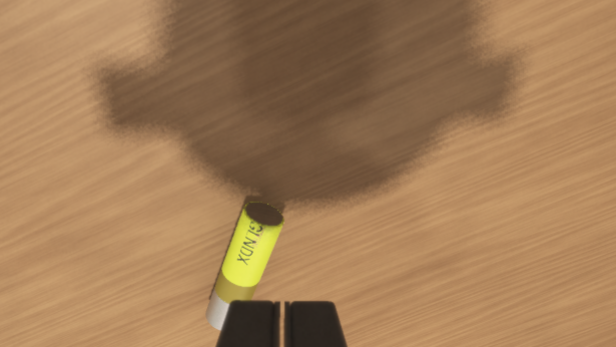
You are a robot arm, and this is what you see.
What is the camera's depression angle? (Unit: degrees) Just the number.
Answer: 59
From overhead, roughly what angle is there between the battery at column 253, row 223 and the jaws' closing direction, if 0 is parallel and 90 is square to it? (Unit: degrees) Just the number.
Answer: 71
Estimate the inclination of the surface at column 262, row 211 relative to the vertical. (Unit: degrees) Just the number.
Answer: 0
